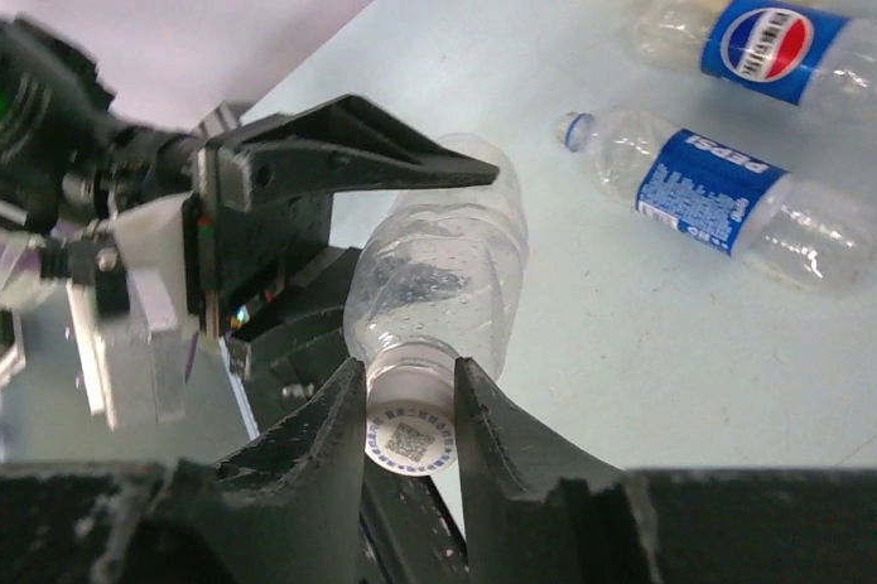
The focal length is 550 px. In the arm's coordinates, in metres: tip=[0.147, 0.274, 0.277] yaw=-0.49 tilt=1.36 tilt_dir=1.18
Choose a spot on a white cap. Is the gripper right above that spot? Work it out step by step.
White cap: pixel (409, 397)
Where the gripper would land: (409, 368)
Offset right in the picture: about 0.005 m
Offset up in the picture: about -0.011 m
Picture right, in the arm's axes = (cos(yaw), sin(yaw)) = (cos(-0.49), sin(-0.49)) = (0.882, -0.471)
Picture up, in the arm's axes = (-sin(yaw), cos(yaw)) = (0.471, 0.882)
Move = offset right * picture right + offset up * picture up = 0.005 * (0.882, -0.471) + (-0.011) * (0.471, 0.882) = (-0.001, -0.012) m
Goal = tip + move = (0.147, 0.274) + (-0.001, -0.012) = (0.146, 0.262) m
Length of the move = sqrt((-0.001)^2 + (-0.012)^2) = 0.012 m
Lined up (within 0.02 m)? 0.012 < 0.02, so yes
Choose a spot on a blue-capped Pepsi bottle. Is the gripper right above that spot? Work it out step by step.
Blue-capped Pepsi bottle: pixel (851, 68)
Where the gripper would land: (409, 368)
Offset right in the picture: about 0.211 m
Offset up in the picture: about 0.243 m
Picture right, in the arm's axes = (cos(yaw), sin(yaw)) = (cos(-0.49), sin(-0.49)) = (0.882, -0.471)
Picture up, in the arm's axes = (-sin(yaw), cos(yaw)) = (0.471, 0.882)
Move = offset right * picture right + offset up * picture up = 0.211 * (0.882, -0.471) + 0.243 * (0.471, 0.882) = (0.301, 0.115) m
Goal = tip + move = (0.147, 0.274) + (0.301, 0.115) = (0.448, 0.389) m
Length of the move = sqrt(0.301^2 + 0.115^2) = 0.322 m
Lined up (within 0.02 m)? 0.322 >= 0.02, so no
